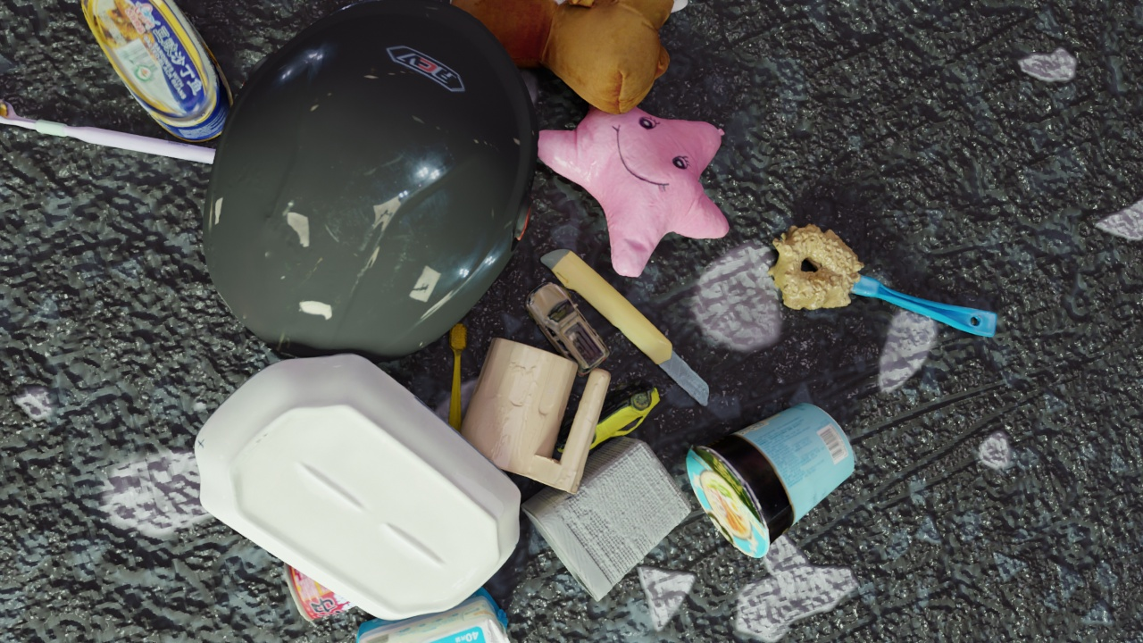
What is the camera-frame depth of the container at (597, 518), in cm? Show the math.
Edges: (558, 557), (668, 472)
Actual size across the view: about 12.2 cm
Size in the image = sqrt((668 - 558)^2 + (557 - 472)^2) = 139 px
Focal length: about 820 px
Distance from the camera = focal length * actual size / size in the image = 820 * 12.2 / 139 = 72.0 cm
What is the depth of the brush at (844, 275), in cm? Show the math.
Edges: (773, 282), (994, 314)
Actual size across the view: about 21.8 cm
Size in the image = sqrt((994 - 773)^2 + (314 - 282)^2) = 223 px
Distance from the camera = focal length * actual size / size in the image = 820 * 21.8 / 223 = 80.2 cm
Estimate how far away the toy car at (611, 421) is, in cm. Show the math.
Edges: (558, 457), (635, 384)
Actual size across the view: about 9.6 cm
Size in the image = sqrt((635 - 558)^2 + (457 - 384)^2) = 106 px
Distance from the camera = focal length * actual size / size in the image = 820 * 9.6 / 106 = 74.3 cm
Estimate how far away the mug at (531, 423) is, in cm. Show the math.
Edges: (471, 397), (593, 436)
Actual size across the view: about 10.9 cm
Size in the image = sqrt((593 - 471)^2 + (436 - 397)^2) = 128 px
Distance from the camera = focal length * actual size / size in the image = 820 * 10.9 / 128 = 69.8 cm
